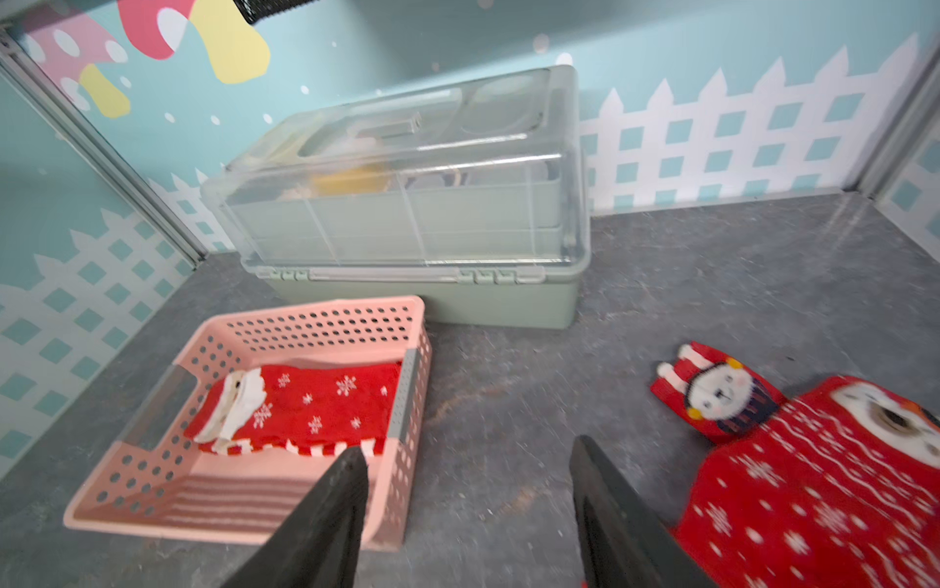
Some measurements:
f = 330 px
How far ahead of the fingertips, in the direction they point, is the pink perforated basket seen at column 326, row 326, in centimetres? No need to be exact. 29cm
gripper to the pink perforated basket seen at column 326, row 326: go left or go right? left
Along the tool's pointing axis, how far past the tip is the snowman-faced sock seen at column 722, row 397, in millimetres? 161mm
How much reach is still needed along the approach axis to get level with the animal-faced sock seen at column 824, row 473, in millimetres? 94mm
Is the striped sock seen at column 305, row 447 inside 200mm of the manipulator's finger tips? nope
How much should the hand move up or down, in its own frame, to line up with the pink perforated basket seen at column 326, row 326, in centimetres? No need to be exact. down 14cm
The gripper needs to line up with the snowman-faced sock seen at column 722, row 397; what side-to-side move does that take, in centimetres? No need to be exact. right 23cm
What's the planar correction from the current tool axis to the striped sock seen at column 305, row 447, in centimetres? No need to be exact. left 17cm and down 21cm
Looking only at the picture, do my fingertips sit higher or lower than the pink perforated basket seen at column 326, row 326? lower
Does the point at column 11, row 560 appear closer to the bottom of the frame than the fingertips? yep
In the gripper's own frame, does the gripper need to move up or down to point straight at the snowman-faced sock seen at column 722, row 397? down
